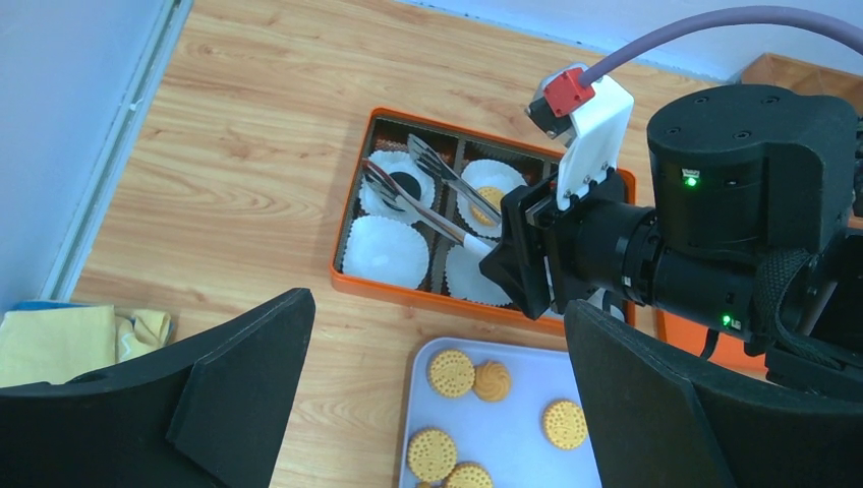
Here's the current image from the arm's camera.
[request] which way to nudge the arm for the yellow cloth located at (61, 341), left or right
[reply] left
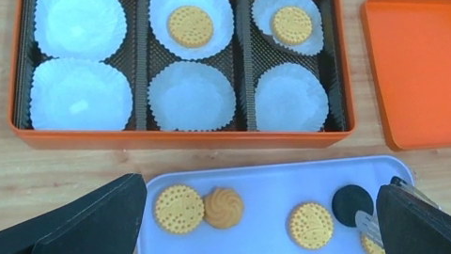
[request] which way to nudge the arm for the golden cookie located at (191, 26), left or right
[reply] left
